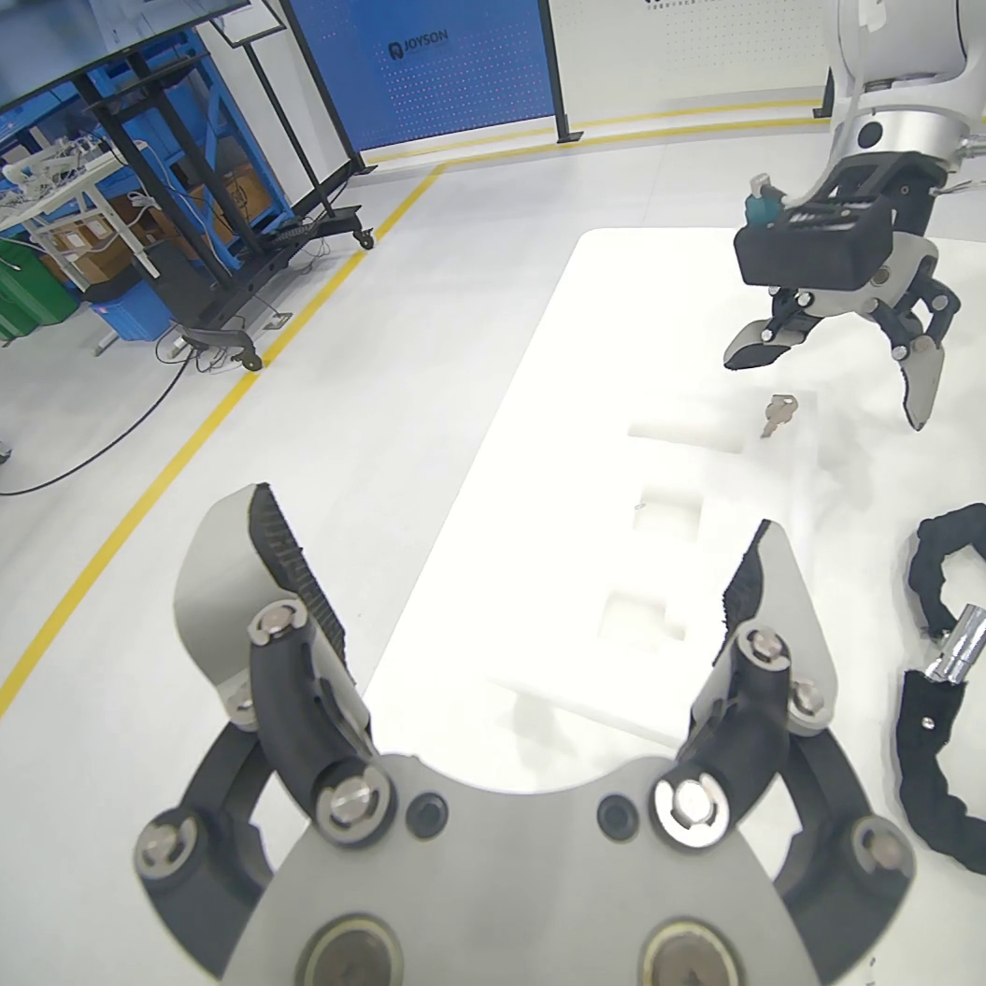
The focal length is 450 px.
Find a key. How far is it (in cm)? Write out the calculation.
Pixel: (783, 406)
Opposite edges: (767, 436), (788, 394)
Span in the image = √((788 - 767)² + (436 - 394)²) = 47 px
Actual span ≈ 3.7 cm
Depth = focal length · actual span / span in the image = 450 · 3.7 / 47 = 35.4 cm
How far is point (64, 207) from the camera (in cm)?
188.6
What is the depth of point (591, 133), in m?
2.611
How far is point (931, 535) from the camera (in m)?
0.316
